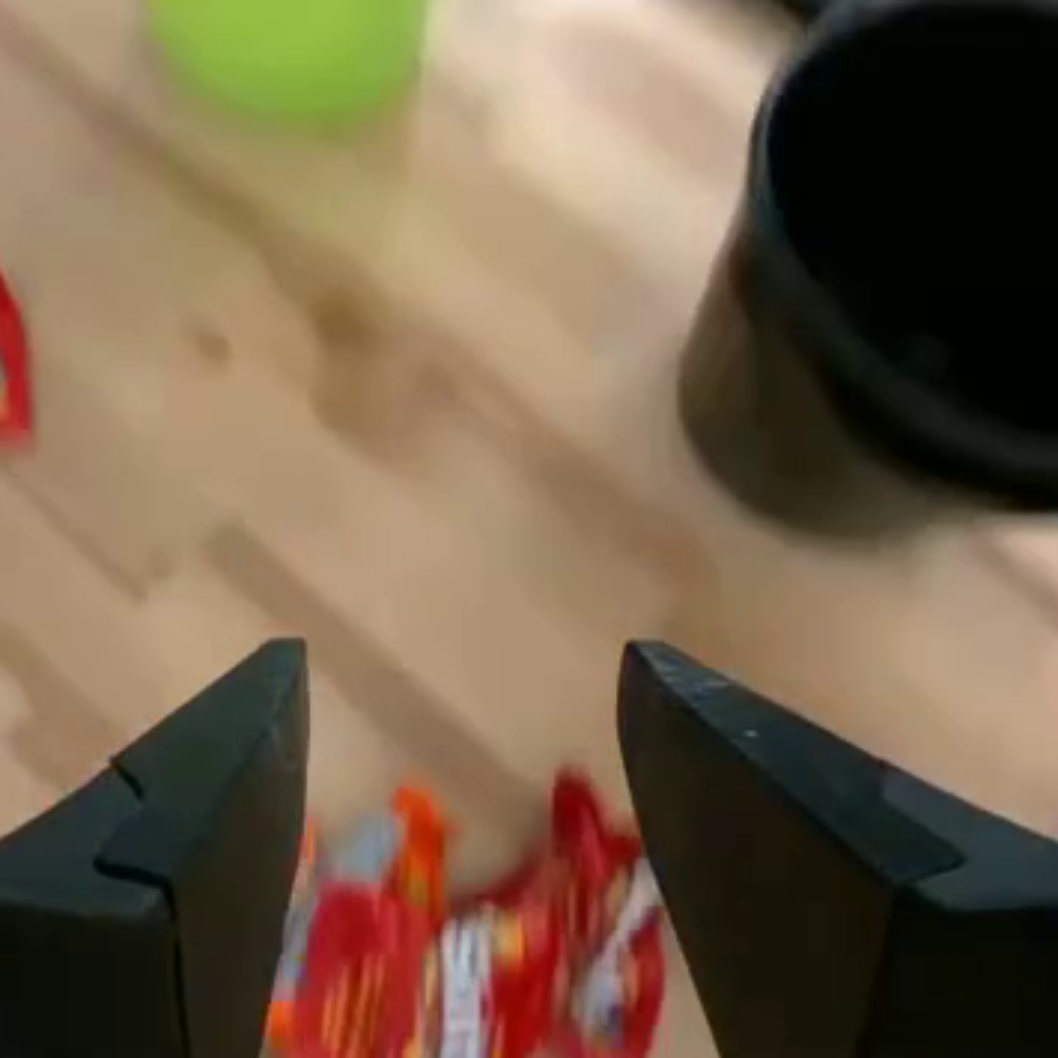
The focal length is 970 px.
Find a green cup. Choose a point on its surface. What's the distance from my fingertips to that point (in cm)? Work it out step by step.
Where the fingertips would meet: at (491, 695), depth ≈ 10.9 cm
Green cup: at (305, 61), depth ≈ 34.3 cm
Forward = object depth − fingertip depth = 34.3 − 10.9 = 23.4 cm
Right of the fingertips ≈ -4.3 cm
Down from the fingertips ≈ -18.6 cm
Distance = √(forward² + right² + down²) = √(23.4² + (-4.3)² + (-18.6)²) = 30.2 cm
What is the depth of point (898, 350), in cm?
35.3
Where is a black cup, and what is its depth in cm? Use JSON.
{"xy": [1014, 302], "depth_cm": 33.3}
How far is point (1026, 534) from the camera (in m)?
0.334
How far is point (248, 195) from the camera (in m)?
0.369
